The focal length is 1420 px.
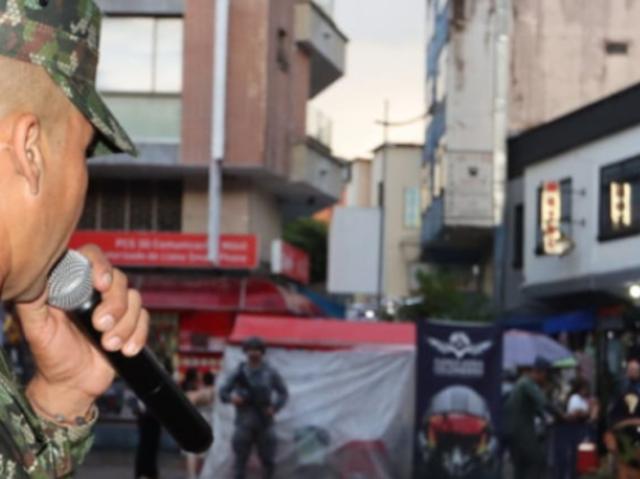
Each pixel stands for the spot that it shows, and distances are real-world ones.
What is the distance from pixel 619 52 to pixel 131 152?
41.4 meters

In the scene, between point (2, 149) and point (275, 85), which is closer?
point (2, 149)

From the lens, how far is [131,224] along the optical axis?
30816 millimetres

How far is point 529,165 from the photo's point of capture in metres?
40.8

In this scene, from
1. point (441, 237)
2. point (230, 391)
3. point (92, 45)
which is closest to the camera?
point (92, 45)

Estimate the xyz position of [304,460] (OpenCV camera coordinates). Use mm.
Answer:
(-173, 2494, 15924)

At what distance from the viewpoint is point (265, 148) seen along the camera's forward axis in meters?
30.5

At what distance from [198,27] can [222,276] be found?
5.28 meters

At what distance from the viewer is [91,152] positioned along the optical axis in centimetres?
196

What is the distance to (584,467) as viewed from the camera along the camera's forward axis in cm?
722

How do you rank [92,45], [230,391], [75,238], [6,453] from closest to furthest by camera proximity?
[6,453] → [92,45] → [230,391] → [75,238]

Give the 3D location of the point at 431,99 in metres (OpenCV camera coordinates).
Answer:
(4.18, -5.21, 53.93)

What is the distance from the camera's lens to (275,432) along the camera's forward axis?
1585 cm

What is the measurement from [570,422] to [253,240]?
556 inches

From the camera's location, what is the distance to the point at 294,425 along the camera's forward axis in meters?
16.0

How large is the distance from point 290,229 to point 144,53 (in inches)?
1650

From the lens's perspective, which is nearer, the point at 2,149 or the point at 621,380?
the point at 2,149

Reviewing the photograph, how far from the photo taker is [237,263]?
2917 cm

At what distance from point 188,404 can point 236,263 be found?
2704 cm

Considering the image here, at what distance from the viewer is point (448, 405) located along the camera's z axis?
51.2ft

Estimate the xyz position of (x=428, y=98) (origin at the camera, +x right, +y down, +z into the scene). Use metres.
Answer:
(4.18, -5.40, 55.33)

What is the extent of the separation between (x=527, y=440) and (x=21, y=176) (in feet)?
46.5

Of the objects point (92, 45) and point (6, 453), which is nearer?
point (6, 453)
